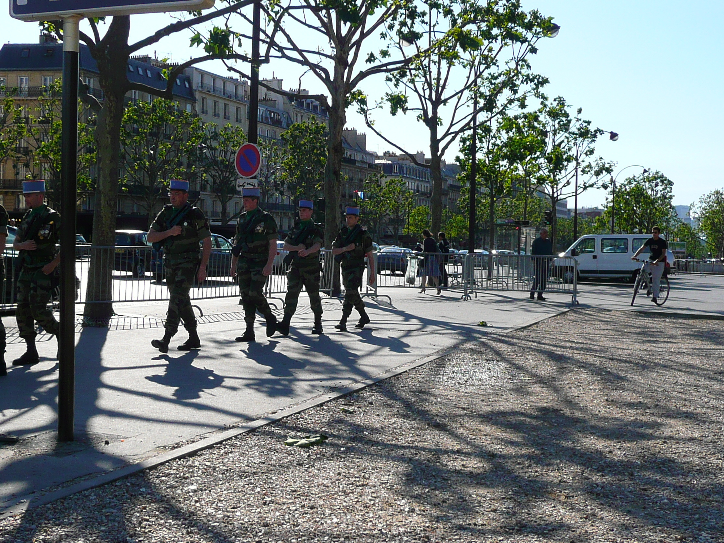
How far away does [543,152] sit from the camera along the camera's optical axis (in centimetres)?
4383

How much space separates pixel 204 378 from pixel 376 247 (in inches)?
1395

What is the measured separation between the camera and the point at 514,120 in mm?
33784

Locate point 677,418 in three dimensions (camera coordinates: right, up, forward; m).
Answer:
(2.17, -1.02, 6.59)

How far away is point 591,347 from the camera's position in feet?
37.3

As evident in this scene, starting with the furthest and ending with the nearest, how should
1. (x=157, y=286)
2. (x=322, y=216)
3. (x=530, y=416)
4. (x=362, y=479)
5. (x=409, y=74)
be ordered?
(x=409, y=74) > (x=322, y=216) > (x=157, y=286) > (x=530, y=416) > (x=362, y=479)

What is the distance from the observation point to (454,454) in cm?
529

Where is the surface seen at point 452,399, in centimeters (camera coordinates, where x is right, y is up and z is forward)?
(69, -99, 722)

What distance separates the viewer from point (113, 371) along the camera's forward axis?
789cm

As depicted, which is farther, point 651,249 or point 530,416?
point 651,249

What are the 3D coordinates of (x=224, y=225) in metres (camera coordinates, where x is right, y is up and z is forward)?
(-10.64, 3.57, 70.69)

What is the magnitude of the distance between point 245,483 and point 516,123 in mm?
31004

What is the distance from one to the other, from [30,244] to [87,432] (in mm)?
3337

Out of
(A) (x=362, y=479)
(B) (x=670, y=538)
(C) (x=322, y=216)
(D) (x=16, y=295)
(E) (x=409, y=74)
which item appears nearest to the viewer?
(B) (x=670, y=538)

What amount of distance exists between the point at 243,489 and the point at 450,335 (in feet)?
26.3

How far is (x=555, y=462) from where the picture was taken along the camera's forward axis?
5.16 m

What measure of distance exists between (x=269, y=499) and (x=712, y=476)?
7.66 ft

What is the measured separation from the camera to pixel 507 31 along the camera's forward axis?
2670 centimetres

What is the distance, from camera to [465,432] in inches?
234

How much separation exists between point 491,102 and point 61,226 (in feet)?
91.1

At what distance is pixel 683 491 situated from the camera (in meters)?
4.58

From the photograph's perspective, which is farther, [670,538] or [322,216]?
[322,216]
